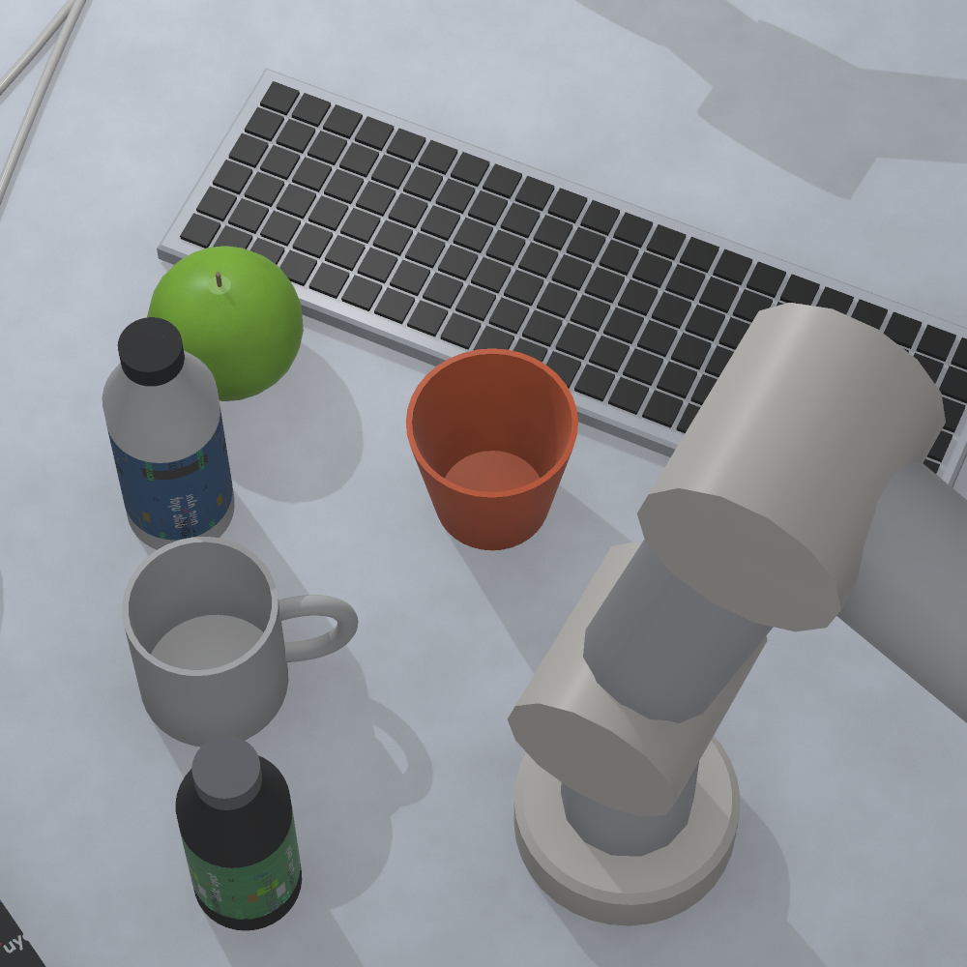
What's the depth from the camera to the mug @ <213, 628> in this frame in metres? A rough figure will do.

1.5 m

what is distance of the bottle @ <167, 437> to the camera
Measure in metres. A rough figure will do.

1.4 m

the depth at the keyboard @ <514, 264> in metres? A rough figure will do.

1.6 m

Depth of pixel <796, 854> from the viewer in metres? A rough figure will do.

1.5 m

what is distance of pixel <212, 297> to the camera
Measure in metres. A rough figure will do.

1.5 m

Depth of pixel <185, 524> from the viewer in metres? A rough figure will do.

1.5 m

